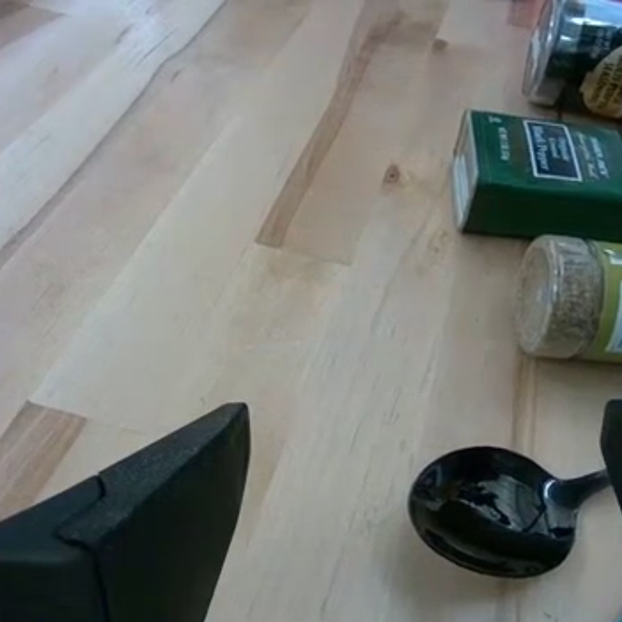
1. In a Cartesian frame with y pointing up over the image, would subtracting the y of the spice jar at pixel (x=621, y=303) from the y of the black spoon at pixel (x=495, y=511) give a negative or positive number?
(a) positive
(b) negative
(b) negative
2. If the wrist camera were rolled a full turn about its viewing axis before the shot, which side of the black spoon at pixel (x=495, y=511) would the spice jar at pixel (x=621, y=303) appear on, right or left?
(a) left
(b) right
(b) right
